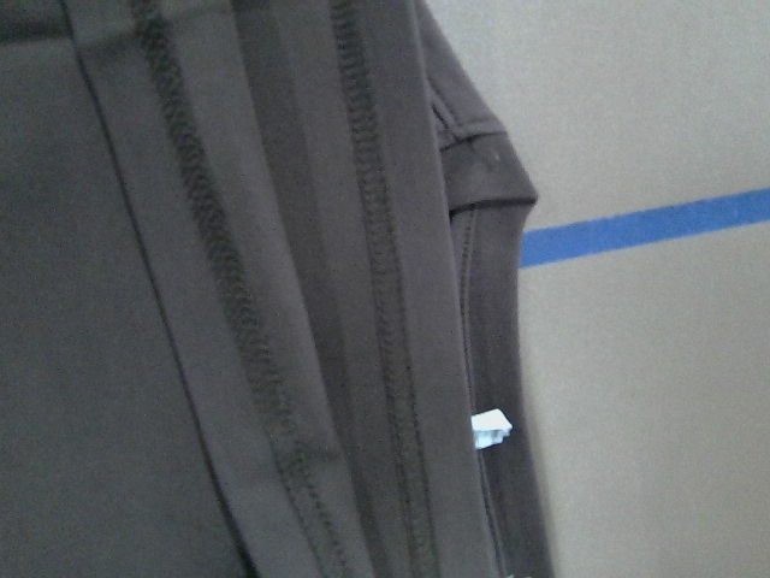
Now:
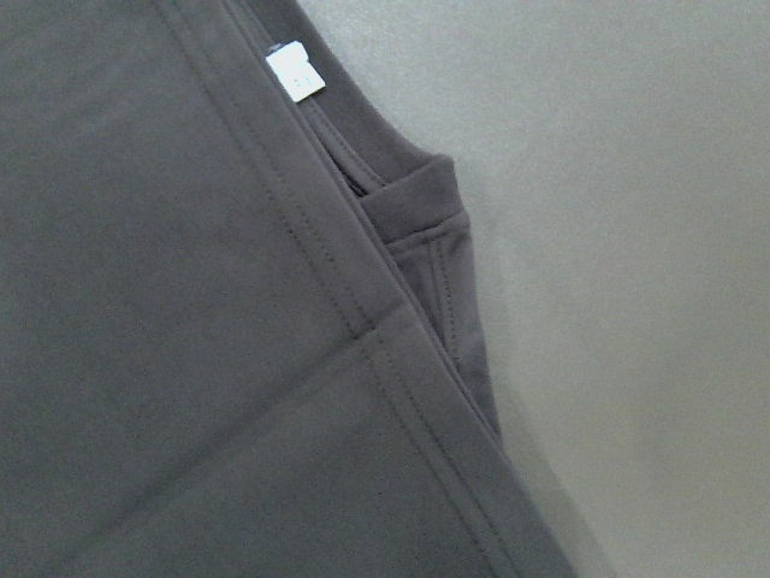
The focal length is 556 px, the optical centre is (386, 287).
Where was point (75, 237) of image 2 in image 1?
out of view
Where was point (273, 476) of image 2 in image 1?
out of view
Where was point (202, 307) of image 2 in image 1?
out of view
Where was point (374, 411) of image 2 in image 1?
out of view
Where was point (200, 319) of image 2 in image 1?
out of view
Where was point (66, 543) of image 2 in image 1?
out of view
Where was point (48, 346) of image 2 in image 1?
out of view
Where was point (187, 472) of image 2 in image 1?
out of view
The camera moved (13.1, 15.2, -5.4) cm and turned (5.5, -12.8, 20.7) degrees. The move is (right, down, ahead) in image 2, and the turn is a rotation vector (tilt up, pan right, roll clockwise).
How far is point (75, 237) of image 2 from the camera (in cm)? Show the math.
Match in image 1: out of view, so can't triangulate
Depth ≈ 18.5 cm
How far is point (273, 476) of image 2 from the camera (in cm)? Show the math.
Match in image 1: out of view, so can't triangulate
Depth ≈ 17.4 cm
